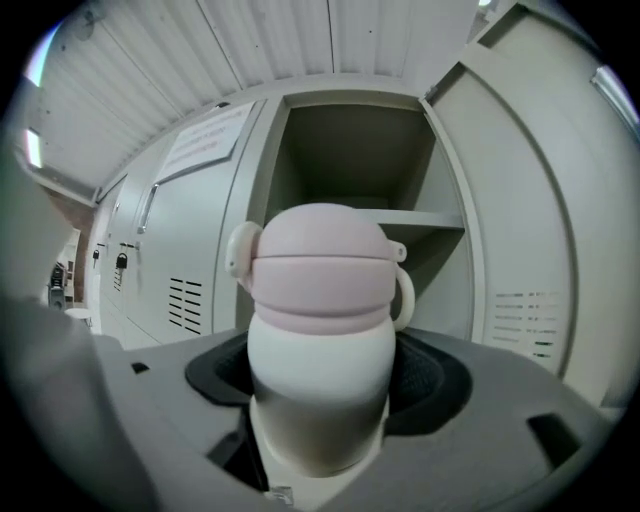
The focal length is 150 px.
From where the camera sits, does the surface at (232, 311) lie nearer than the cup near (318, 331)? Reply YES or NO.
NO
